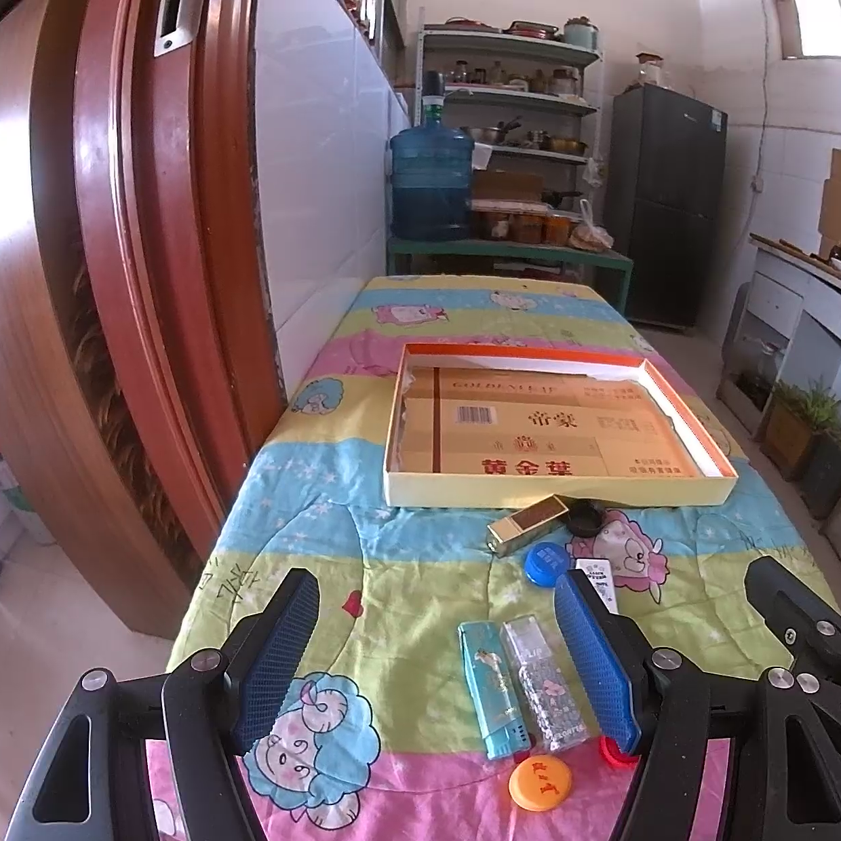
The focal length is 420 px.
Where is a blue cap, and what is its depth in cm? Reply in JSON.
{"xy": [546, 561], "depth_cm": 25.8}
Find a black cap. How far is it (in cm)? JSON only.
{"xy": [585, 515], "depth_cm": 29.2}
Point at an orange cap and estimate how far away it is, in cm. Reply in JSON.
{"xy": [541, 783], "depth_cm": 15.1}
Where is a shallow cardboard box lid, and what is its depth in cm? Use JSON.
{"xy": [555, 489], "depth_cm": 29.6}
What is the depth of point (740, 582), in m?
0.249
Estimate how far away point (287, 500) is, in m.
0.310
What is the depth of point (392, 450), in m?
0.330
